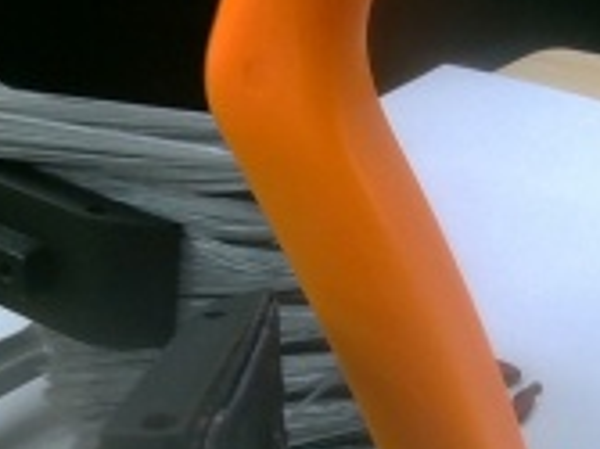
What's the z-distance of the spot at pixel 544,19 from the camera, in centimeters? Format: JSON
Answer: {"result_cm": 108.8}
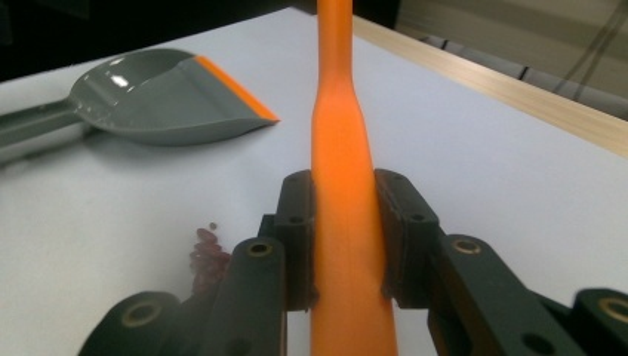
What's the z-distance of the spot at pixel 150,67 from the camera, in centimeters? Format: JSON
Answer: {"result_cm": 36.7}
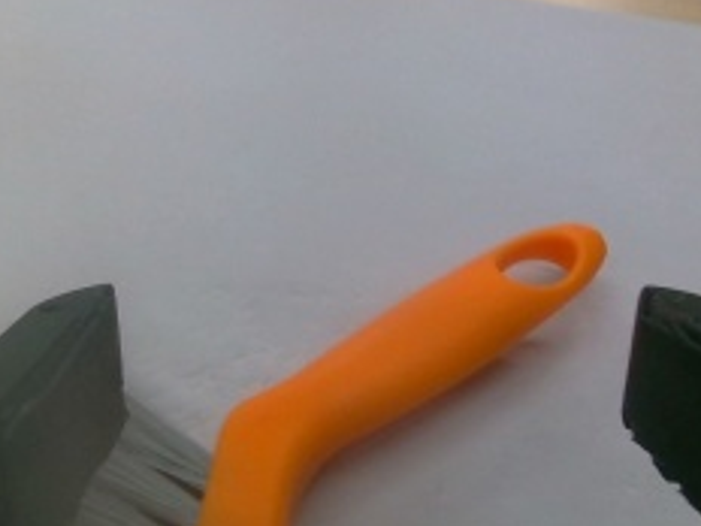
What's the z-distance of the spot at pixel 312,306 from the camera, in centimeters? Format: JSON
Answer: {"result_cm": 17.4}
